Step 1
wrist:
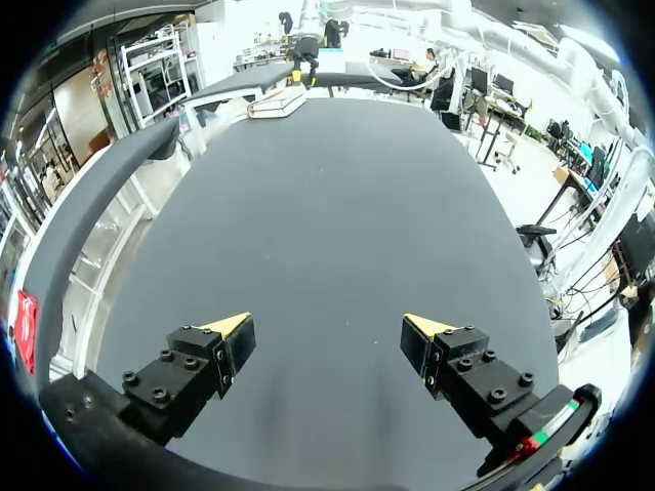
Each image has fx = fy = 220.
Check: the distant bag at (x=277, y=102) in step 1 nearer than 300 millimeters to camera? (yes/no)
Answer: No.
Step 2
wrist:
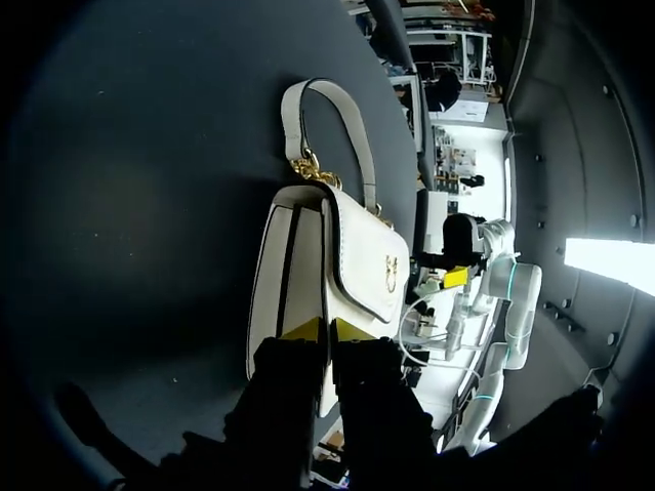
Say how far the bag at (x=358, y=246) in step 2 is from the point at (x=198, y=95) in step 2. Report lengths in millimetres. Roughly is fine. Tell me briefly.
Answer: About 123 millimeters, straight-line.
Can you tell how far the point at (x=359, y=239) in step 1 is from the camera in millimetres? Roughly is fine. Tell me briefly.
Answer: About 292 millimeters.
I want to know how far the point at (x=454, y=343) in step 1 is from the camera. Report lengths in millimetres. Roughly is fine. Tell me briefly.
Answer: Looks like 65 millimeters.
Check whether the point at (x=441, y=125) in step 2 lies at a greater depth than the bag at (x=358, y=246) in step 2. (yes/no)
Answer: Yes.
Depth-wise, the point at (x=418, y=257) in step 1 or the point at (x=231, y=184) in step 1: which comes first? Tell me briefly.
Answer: Closer: the point at (x=418, y=257) in step 1
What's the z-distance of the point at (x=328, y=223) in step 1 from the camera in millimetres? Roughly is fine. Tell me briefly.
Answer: I'd say 311 millimeters.
